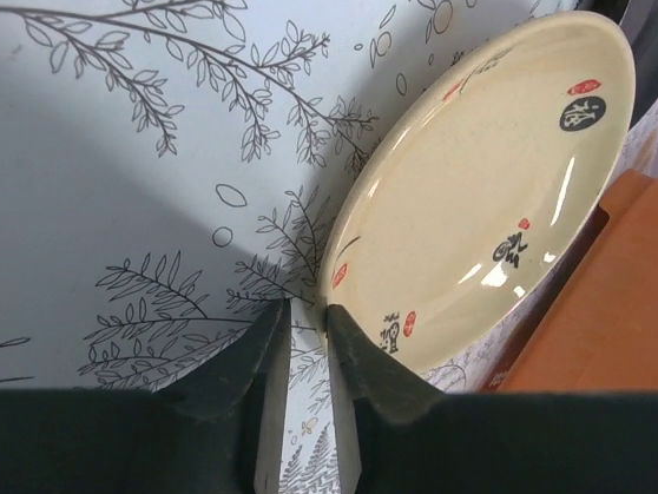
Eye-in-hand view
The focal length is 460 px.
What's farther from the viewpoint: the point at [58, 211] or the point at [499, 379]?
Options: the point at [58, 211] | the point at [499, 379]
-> the point at [499, 379]
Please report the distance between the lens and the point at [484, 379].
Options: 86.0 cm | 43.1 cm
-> 43.1 cm
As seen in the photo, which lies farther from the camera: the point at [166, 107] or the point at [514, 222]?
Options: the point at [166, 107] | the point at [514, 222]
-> the point at [514, 222]
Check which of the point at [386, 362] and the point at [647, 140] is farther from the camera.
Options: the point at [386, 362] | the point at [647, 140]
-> the point at [647, 140]
